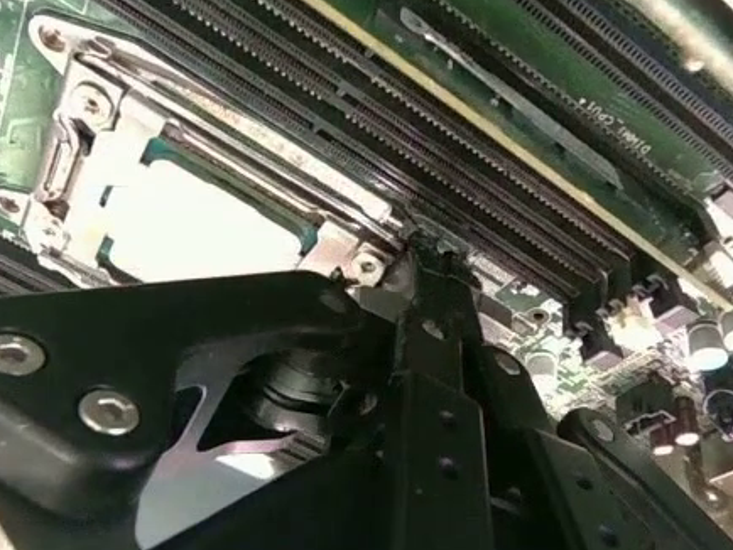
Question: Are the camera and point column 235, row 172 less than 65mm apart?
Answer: No

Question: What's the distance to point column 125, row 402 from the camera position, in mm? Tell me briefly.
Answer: Close to 72mm.

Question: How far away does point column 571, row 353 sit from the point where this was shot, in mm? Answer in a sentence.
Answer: Its depth is about 176mm.

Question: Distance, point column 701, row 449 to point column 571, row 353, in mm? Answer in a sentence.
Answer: That's roughly 50mm.

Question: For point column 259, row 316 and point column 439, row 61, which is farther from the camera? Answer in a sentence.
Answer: It's point column 439, row 61.

